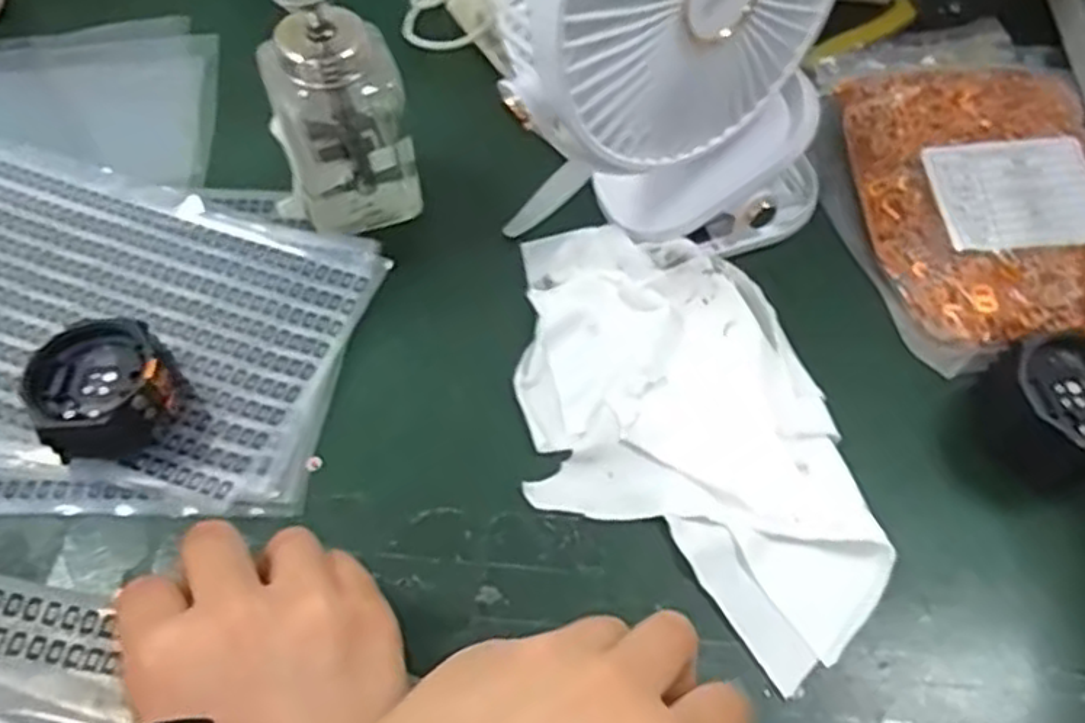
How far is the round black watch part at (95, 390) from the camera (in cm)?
34.6
